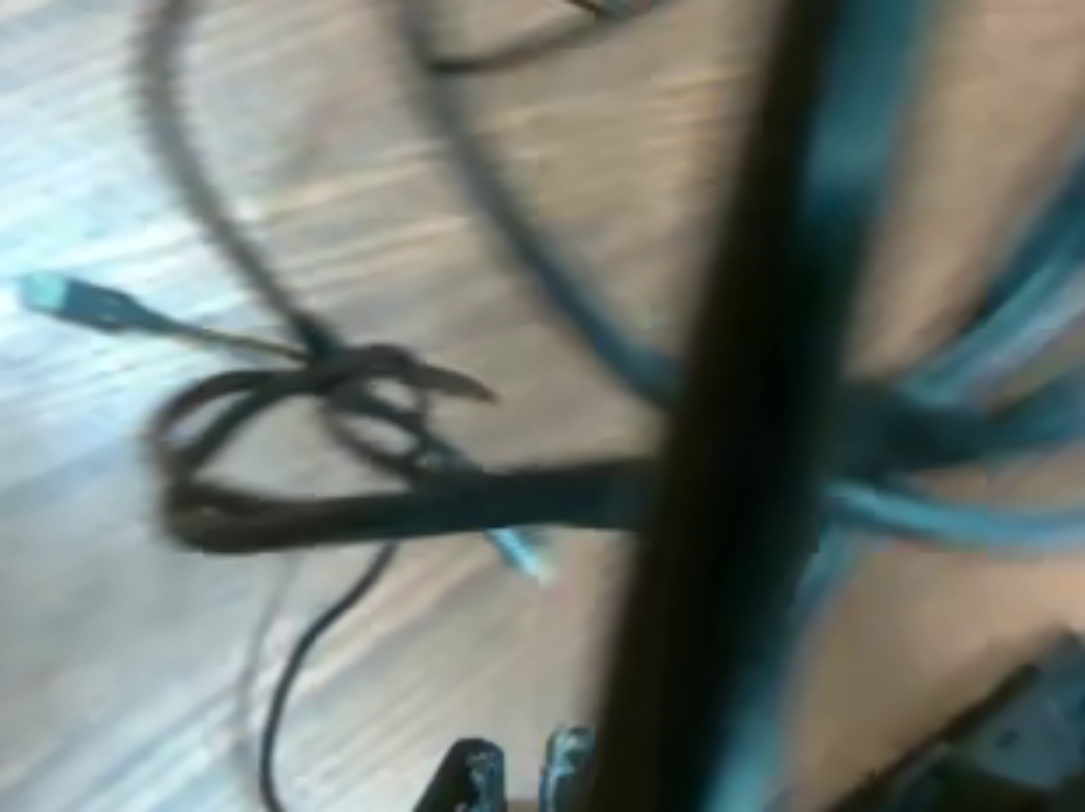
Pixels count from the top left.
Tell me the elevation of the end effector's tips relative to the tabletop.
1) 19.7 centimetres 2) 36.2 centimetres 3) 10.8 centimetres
2) 36.2 centimetres
